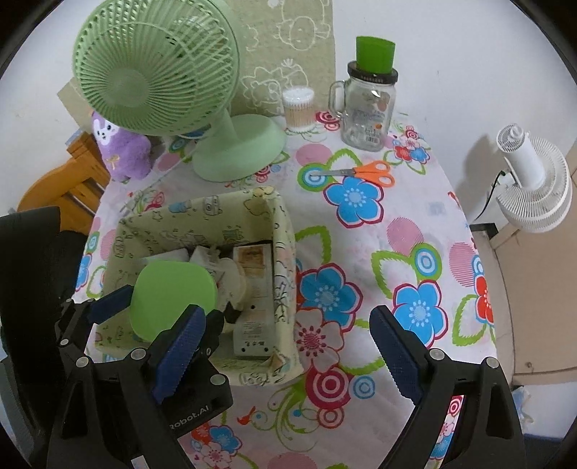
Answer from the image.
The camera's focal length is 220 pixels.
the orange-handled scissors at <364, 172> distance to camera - 307 mm
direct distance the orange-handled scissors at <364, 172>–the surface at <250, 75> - 278 mm
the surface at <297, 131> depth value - 364 mm
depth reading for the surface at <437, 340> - 198 mm
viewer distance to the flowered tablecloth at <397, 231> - 262 mm
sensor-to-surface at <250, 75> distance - 318 mm
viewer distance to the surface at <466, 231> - 247 mm
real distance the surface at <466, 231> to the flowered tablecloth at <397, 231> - 123 mm
